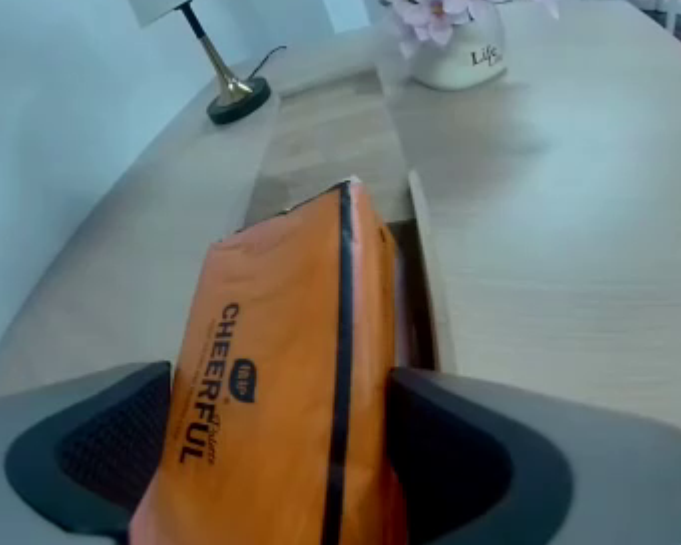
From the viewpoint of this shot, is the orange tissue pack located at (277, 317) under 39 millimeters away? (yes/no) no
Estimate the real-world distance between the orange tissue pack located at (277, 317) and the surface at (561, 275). 19.6 centimeters
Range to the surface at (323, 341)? 8.3 centimeters
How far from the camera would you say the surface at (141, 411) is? 6.7 centimeters
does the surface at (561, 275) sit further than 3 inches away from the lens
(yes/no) yes
